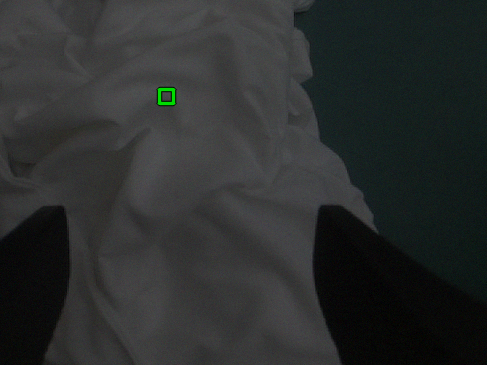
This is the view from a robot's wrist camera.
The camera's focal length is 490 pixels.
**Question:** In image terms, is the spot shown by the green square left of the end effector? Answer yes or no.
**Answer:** yes

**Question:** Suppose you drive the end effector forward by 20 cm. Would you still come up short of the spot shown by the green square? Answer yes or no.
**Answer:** no

